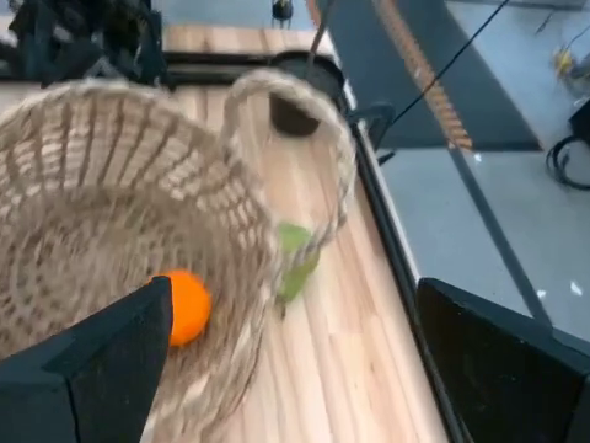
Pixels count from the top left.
Q: I need to center on the orange. Shift left or right?
A: left
Q: Report the distance the orange lies ahead of the fingertips along the gripper's heading.
A: about 26.6 cm
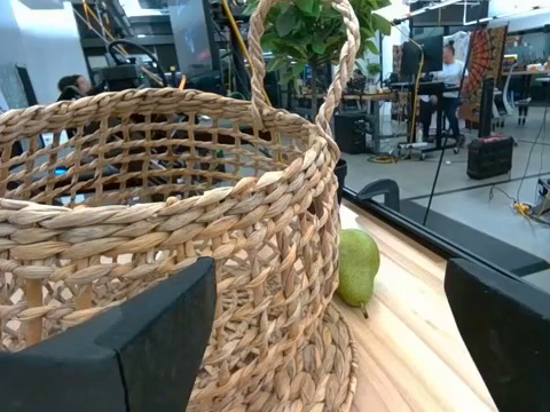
Q: I need to center on the basket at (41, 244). Shift left or right?
A: left
Q: Report the distance the basket lies ahead of the fingertips along the gripper's heading.
A: about 4.0 cm
